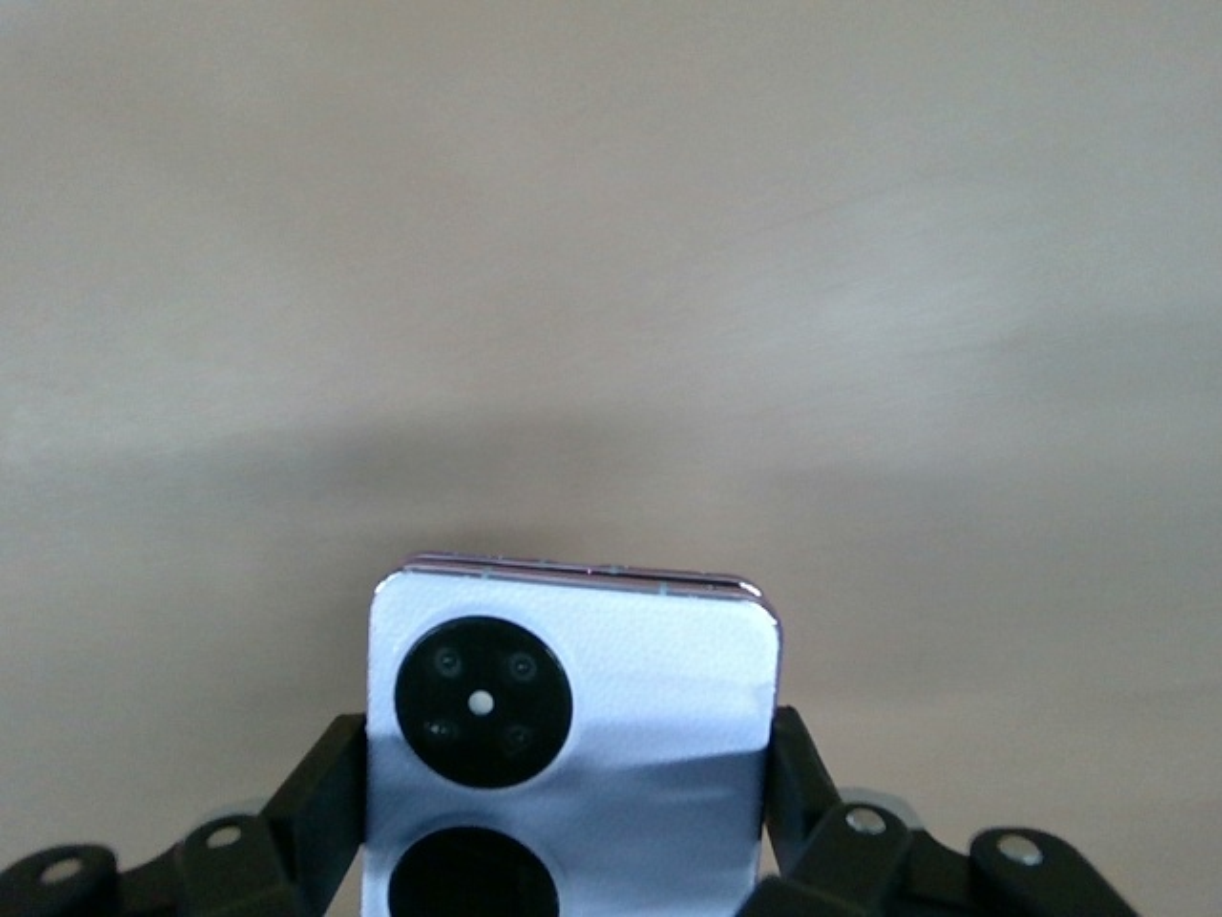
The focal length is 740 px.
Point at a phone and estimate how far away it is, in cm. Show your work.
Position in the image: (569, 717)
Opposite edges: (366, 734), (765, 744)
Size in pixels = sqrt((765 - 366)^2 + (744 - 734)^2) = 399 px
Real size: about 7.5 cm
Depth = focal length * real size / size in pixels = 740 * 7.5 / 399 = 13.9 cm
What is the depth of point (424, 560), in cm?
14.1
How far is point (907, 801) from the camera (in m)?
0.294
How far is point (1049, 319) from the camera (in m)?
0.275
